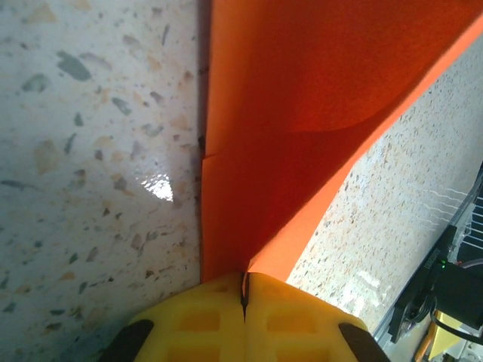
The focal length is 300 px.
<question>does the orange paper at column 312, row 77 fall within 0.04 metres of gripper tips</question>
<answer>no</answer>
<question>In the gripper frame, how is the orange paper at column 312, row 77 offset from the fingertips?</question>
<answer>right 0.017 metres / up 0.062 metres / forward 0.012 metres</answer>
